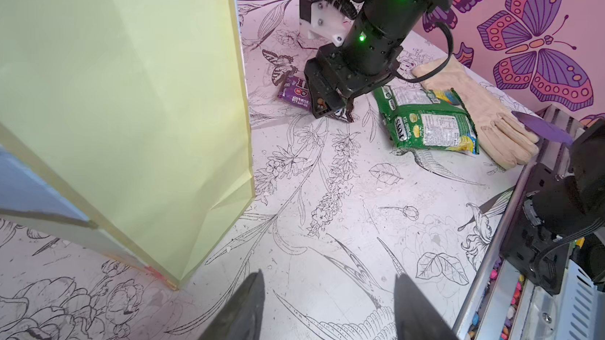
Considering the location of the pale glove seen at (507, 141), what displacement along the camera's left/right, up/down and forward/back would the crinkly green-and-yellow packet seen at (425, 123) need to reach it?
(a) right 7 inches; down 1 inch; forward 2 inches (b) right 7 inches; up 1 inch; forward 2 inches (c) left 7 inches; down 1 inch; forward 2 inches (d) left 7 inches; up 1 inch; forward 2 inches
(a) right 7 inches; down 1 inch; forward 2 inches
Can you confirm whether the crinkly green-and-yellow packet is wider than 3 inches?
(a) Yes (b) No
(a) Yes
